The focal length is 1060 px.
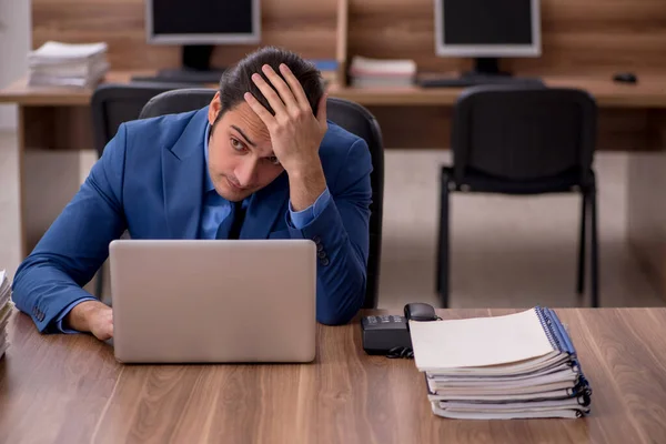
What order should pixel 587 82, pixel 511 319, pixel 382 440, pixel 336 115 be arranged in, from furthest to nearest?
pixel 587 82 > pixel 336 115 > pixel 511 319 > pixel 382 440

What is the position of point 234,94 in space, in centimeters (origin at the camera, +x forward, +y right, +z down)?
(174, -16, -21)

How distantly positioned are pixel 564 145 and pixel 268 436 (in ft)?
7.38

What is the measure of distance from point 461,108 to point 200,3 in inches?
49.1

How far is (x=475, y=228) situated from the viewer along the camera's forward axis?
467 cm

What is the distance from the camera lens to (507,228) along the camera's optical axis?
468 centimetres

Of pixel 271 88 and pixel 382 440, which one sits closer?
pixel 382 440

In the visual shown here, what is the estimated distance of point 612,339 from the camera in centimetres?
163

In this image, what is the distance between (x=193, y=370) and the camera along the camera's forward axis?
1486 millimetres

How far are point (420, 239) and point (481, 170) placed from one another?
44.0 inches

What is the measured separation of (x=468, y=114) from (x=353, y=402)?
6.61 ft

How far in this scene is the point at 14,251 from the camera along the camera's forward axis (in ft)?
13.4

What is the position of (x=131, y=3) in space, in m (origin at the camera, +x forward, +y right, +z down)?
(4.11, -0.78, -0.84)

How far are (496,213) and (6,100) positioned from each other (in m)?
2.32

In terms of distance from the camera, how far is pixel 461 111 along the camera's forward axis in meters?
3.28

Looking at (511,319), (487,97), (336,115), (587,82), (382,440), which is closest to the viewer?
(382,440)

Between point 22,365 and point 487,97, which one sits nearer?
point 22,365

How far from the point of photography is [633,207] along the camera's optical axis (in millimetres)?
4340

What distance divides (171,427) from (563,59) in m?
3.14

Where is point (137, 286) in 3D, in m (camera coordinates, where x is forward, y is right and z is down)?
(1.43, -0.26, 0.09)

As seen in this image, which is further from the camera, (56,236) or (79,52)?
(79,52)

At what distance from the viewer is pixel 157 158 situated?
1.89m

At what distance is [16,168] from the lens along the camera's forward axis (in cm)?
550
